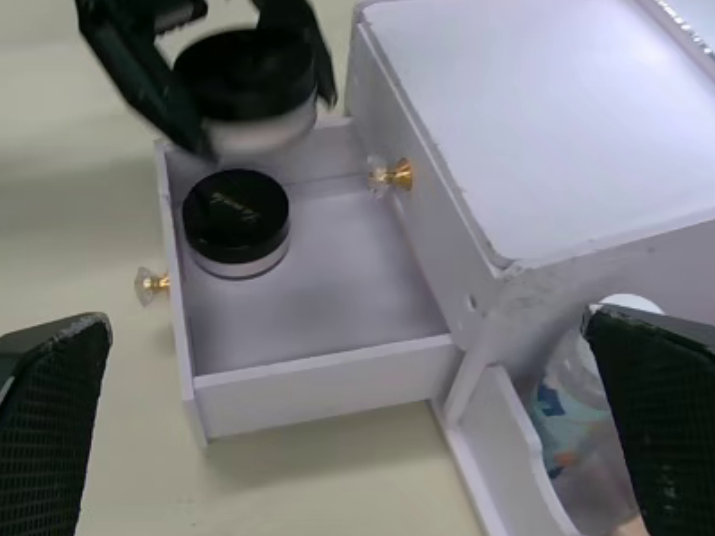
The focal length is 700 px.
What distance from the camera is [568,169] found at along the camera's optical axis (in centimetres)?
26.5

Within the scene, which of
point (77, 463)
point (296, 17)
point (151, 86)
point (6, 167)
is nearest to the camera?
point (77, 463)

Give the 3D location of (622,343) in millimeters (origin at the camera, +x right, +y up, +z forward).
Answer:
(35, -10, 96)

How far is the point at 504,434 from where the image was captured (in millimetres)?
275

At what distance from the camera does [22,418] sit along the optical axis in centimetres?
6.8

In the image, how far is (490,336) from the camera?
262 mm

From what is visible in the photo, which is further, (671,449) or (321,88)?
(321,88)

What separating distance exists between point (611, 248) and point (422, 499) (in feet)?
0.45

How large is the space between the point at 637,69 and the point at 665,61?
0.57 inches

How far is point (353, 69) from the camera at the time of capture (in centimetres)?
33.4

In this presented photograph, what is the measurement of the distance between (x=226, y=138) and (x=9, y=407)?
19.3 centimetres

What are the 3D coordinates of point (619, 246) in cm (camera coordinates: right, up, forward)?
(8.5, 0.7, 24.1)

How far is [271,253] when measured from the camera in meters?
0.34

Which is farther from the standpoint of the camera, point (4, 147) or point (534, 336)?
point (4, 147)

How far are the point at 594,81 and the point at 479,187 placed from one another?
8.4 centimetres

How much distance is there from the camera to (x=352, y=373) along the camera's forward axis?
0.29 meters

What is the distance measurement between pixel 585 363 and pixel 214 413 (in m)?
0.14

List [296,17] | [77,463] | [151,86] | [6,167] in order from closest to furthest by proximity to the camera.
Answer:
[77,463], [151,86], [296,17], [6,167]

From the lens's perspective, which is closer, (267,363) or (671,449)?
(671,449)

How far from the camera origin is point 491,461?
290mm

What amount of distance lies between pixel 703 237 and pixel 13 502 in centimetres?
24.4

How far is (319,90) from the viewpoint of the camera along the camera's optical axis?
27.3 centimetres

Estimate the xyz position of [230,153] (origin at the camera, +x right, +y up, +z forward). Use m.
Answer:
(-0.046, 0.042, 0.253)
